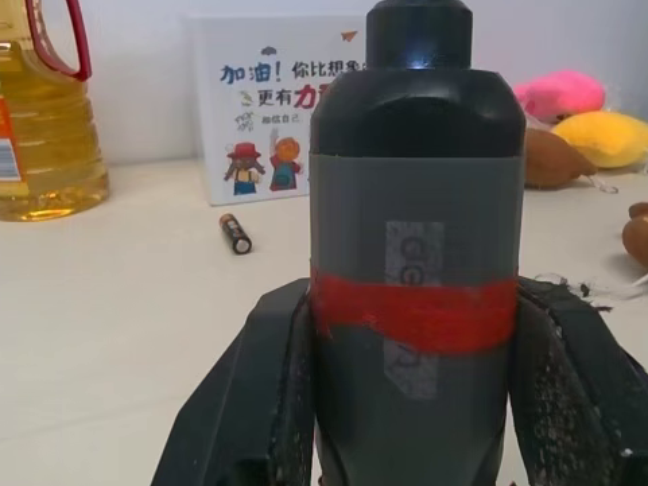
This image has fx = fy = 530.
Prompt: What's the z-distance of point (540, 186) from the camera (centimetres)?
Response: 48.2cm

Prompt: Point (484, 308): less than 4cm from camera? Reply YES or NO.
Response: NO

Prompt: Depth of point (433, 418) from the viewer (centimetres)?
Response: 8.0cm

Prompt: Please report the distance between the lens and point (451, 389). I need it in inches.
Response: 3.1in

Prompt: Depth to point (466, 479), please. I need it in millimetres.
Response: 85mm

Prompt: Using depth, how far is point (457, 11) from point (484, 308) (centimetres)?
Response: 4.3cm

